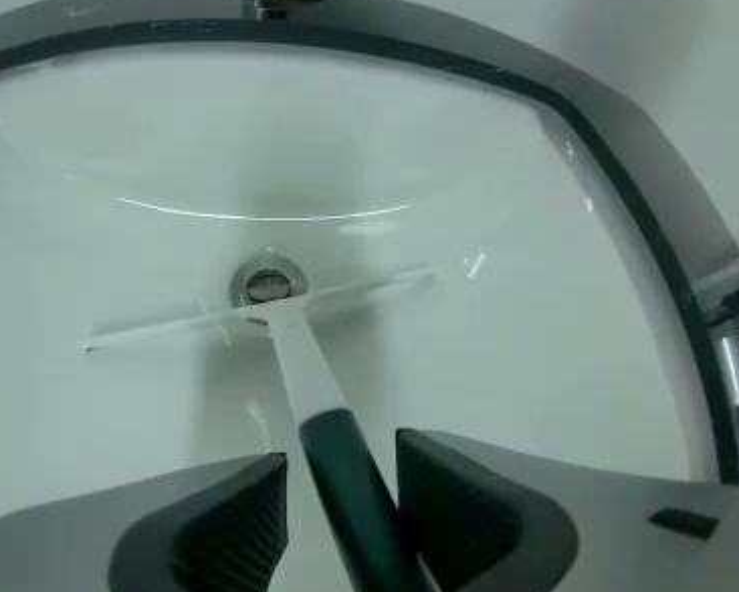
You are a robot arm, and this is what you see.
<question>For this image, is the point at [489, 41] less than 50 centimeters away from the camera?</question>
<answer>yep</answer>
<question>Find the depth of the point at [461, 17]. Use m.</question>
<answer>0.21 meters</answer>
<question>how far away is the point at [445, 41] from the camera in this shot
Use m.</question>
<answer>0.17 meters</answer>
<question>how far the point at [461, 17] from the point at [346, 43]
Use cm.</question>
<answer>15 centimeters</answer>
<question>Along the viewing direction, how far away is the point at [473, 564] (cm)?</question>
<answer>7 centimeters</answer>
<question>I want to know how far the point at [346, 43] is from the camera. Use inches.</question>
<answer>6 inches</answer>
